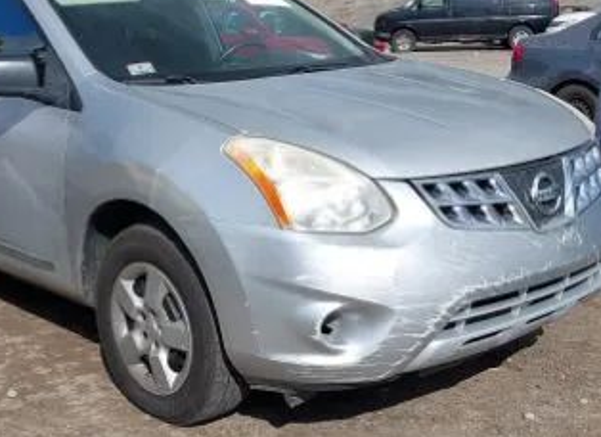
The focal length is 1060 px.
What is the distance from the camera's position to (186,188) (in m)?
3.56

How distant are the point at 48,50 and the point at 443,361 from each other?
204 cm

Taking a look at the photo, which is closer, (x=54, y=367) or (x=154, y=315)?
(x=154, y=315)

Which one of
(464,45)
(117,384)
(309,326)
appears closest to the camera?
(309,326)

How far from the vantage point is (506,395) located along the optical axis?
428 centimetres

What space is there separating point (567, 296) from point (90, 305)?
182 centimetres

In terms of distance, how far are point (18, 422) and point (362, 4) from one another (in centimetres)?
3621

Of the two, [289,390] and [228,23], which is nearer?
[289,390]

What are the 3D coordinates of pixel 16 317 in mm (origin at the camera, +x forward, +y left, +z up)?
(5186, 1413, -491)

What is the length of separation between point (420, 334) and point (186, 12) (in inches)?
78.1

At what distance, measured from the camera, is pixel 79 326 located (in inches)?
198

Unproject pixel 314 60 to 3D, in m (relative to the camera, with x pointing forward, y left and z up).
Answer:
(4.75, -0.06, 0.71)

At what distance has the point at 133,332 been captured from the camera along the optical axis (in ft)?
13.0

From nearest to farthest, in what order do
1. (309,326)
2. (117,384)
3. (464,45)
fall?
1. (309,326)
2. (117,384)
3. (464,45)

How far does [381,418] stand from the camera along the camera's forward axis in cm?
404

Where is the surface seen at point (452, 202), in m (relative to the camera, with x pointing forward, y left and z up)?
(3.50, -0.49, 0.05)

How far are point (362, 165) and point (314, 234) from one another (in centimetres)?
28

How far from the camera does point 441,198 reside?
11.4ft

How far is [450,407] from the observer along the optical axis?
4.15 m

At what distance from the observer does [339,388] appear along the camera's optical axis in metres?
3.52

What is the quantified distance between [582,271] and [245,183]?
1325mm

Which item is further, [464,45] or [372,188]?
[464,45]

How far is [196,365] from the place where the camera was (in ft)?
12.1
